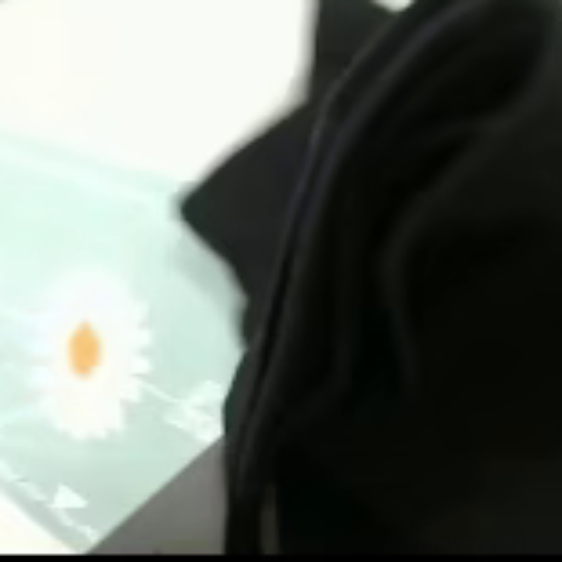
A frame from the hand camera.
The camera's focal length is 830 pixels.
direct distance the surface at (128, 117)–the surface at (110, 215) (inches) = 2.8
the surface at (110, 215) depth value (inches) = 23.0
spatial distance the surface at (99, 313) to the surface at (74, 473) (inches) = 4.5
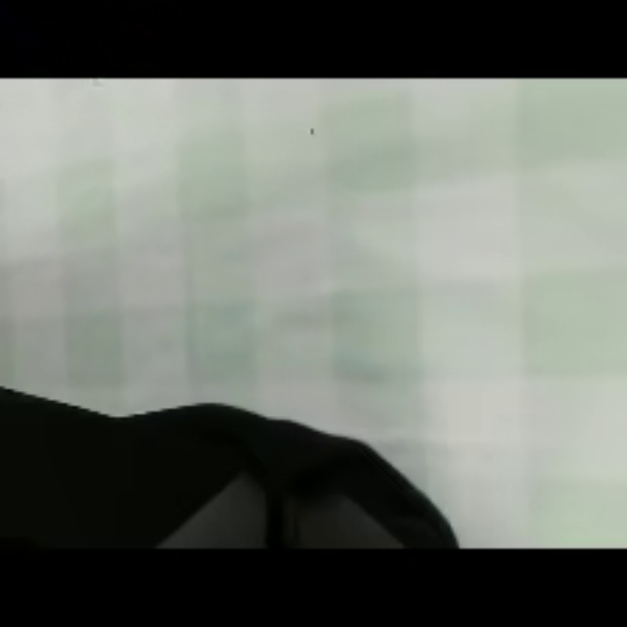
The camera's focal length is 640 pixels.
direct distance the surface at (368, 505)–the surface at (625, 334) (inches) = 4.8
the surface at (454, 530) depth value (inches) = 10.5
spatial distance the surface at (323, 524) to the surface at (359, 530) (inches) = 0.3
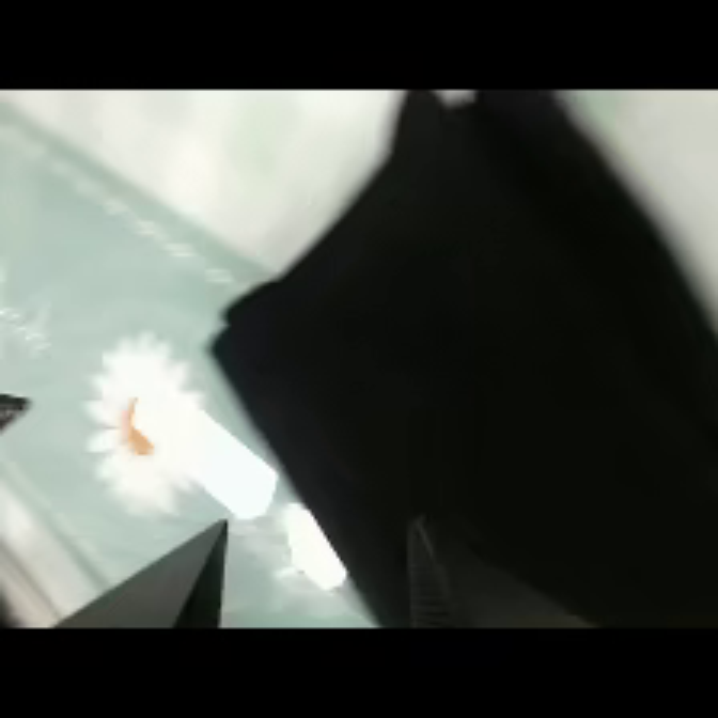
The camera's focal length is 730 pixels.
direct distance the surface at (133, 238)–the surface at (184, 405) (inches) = 4.5
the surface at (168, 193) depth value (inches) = 17.7
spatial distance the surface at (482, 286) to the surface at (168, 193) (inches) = 8.7
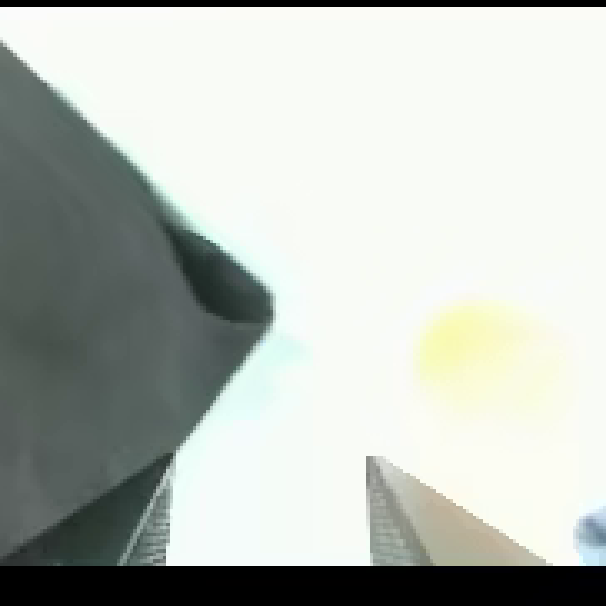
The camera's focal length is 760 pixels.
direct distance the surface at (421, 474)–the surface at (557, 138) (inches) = 3.8
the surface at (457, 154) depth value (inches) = 7.2
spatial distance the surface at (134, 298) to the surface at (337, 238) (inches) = 2.9
